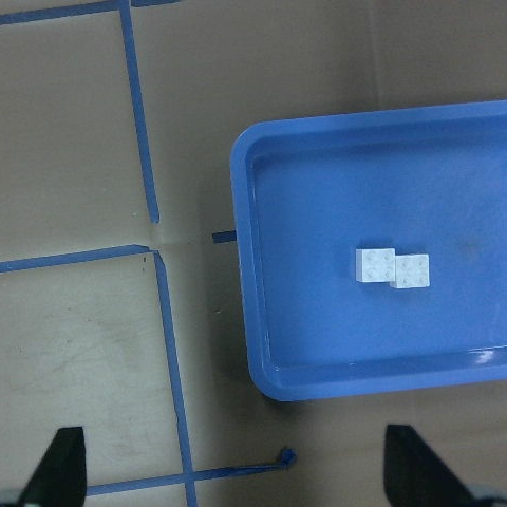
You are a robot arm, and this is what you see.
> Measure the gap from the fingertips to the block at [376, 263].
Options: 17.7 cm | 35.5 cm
35.5 cm
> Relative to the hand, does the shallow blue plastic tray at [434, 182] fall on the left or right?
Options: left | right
right
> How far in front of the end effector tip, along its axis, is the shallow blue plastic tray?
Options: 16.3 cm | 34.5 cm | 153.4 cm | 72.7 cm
34.5 cm
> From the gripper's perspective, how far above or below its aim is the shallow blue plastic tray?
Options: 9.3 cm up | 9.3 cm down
9.3 cm up
